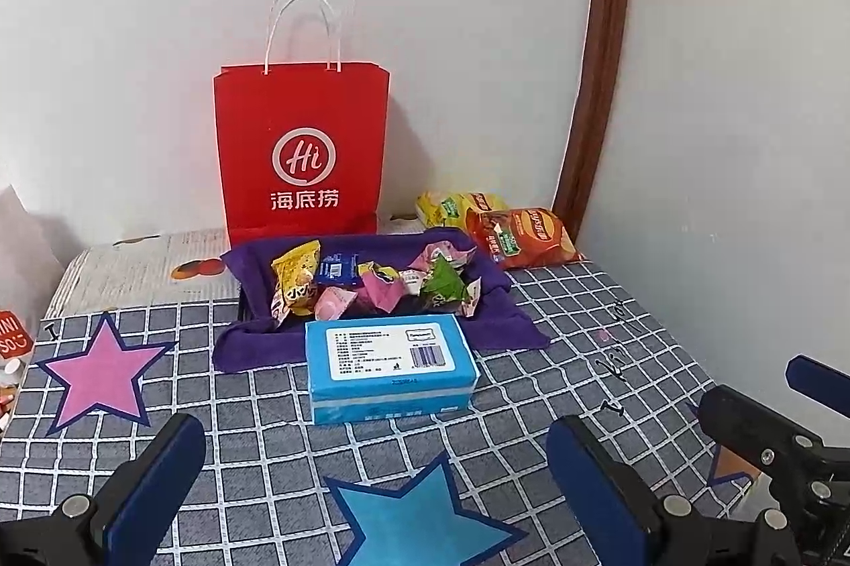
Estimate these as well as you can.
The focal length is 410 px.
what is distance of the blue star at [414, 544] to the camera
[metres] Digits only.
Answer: 0.285
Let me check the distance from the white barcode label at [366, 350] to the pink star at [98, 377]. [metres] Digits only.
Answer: 0.308
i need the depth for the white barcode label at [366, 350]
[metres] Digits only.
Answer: 0.382
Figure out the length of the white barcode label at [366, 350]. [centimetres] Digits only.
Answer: 11.3
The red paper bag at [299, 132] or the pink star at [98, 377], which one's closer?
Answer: pink star
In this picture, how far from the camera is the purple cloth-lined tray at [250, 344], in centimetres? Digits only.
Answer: 41.6
